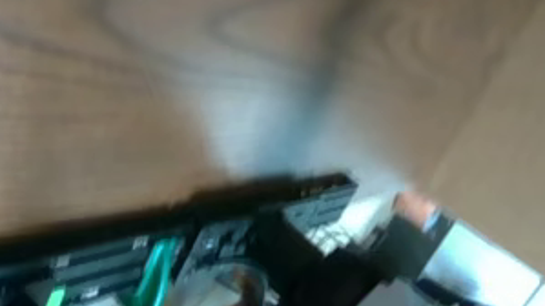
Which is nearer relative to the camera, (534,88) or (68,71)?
(68,71)

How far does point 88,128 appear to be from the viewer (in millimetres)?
355

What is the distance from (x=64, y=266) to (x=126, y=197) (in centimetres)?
6.6

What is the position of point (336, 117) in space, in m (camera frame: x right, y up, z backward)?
(0.065, 0.037, -0.613)

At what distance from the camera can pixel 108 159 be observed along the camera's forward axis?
0.385 meters

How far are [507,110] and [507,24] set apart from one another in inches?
6.52

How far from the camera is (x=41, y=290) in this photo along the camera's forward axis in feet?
1.239

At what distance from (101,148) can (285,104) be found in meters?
0.191

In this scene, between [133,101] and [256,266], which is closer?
[133,101]

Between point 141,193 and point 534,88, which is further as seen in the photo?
point 534,88

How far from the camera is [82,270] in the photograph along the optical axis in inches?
15.92

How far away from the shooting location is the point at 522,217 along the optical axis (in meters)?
1.001

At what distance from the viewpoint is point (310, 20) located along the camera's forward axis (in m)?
0.469

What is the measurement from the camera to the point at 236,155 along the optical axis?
0.507m

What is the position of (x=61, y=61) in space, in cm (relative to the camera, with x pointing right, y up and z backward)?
(-11.2, 4.9, -30.9)

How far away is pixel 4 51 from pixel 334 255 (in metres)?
0.326

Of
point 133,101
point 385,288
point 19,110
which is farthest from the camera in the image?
point 385,288

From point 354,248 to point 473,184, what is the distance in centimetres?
58.2

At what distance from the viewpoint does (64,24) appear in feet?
0.975

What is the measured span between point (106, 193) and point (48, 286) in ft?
0.231

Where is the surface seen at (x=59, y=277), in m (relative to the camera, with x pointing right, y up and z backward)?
(-0.140, -0.082, -0.388)

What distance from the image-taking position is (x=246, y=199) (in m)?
0.550

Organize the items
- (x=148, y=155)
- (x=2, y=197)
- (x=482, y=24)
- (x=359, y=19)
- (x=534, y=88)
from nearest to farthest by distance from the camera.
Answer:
1. (x=2, y=197)
2. (x=148, y=155)
3. (x=359, y=19)
4. (x=482, y=24)
5. (x=534, y=88)
